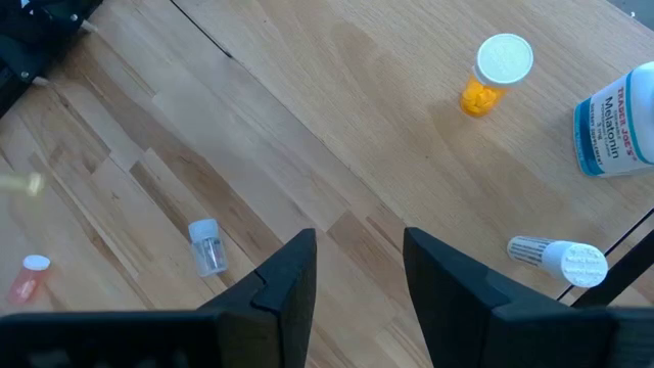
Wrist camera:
Is the gripper's left side, from the camera's view, the side facing the labelled white bottle located at column 573, row 261?
Answer: no
Is a leftward sweep from the image centre the one that risks meeting the small bottle located at column 505, row 54?
Answer: no
